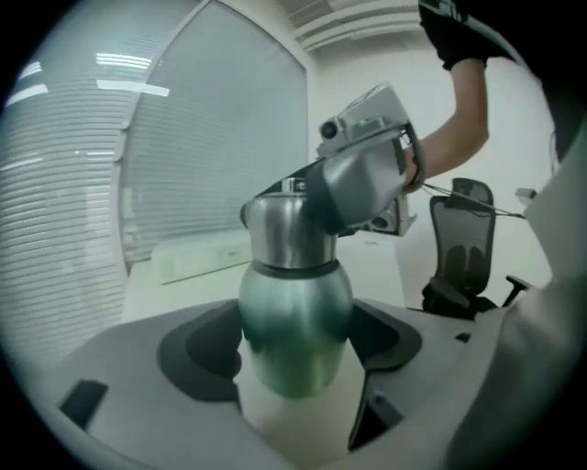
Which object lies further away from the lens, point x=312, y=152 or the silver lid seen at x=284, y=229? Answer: point x=312, y=152
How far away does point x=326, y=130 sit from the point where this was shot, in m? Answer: 0.118 m
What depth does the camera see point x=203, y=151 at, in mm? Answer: 412 mm
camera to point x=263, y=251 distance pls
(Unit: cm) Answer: 6.2 cm
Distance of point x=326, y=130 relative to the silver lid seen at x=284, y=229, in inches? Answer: 4.9 in
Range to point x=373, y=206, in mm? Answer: 41 mm
